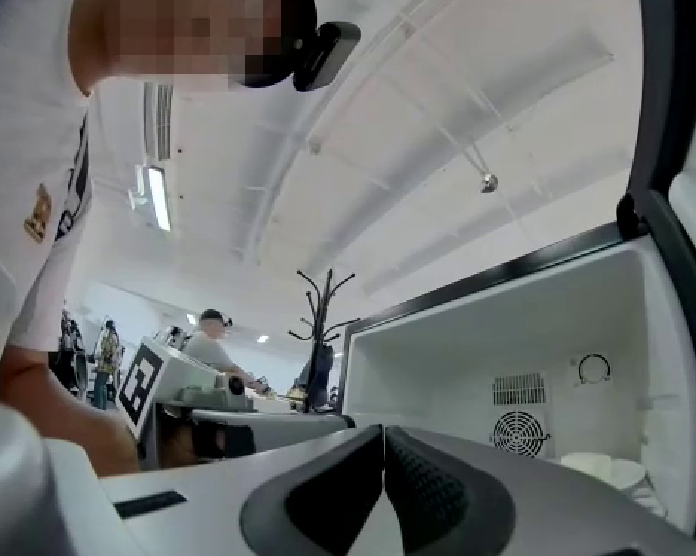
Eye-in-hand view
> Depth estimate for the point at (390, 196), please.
About 3.59 meters from the camera.
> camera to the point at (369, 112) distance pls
The point at (369, 112) sits about 2.46 meters away.
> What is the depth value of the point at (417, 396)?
It's 0.39 meters away.
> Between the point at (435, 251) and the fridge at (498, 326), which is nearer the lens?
The fridge at (498, 326) is the nearer one.
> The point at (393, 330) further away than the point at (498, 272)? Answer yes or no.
Yes.
